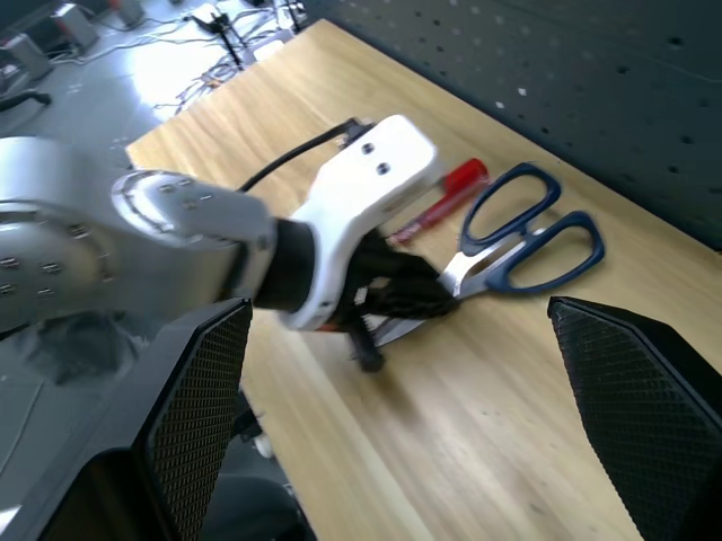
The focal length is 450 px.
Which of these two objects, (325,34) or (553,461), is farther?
(325,34)

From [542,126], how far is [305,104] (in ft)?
0.81

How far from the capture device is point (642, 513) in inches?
2.87

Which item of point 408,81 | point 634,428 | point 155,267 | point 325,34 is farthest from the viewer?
point 325,34

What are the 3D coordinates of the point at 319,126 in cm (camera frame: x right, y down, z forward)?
(-3.6, -14.3, 44.3)

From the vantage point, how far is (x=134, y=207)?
167 mm

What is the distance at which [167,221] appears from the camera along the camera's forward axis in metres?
0.17

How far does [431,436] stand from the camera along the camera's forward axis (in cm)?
26.2

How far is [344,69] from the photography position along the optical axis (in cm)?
48.4

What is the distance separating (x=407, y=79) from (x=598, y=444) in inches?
16.58

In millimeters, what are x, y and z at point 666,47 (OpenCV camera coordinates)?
(156, -111, 220)

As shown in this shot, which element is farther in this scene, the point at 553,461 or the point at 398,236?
the point at 398,236

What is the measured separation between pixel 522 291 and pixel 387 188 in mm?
140

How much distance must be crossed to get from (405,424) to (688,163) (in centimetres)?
22.3

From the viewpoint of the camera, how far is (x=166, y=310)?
18.3 centimetres

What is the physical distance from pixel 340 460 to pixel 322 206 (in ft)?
0.51

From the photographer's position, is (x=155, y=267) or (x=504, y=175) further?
(x=504, y=175)

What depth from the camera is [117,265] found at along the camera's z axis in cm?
16.2

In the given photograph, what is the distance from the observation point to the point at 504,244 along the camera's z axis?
308mm

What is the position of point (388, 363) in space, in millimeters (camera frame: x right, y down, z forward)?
(22, 62, 293)

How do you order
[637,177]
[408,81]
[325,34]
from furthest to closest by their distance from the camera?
[325,34] → [408,81] → [637,177]

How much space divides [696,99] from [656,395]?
0.744ft

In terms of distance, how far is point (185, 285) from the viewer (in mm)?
180
